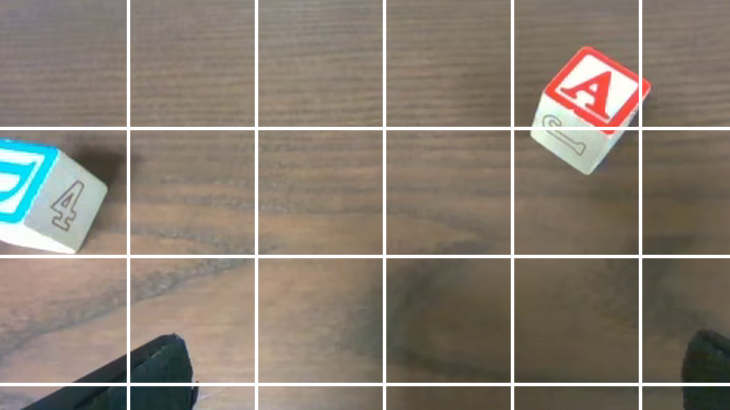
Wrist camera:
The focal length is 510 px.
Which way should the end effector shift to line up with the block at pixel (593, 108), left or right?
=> right
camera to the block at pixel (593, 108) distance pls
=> ~178 mm
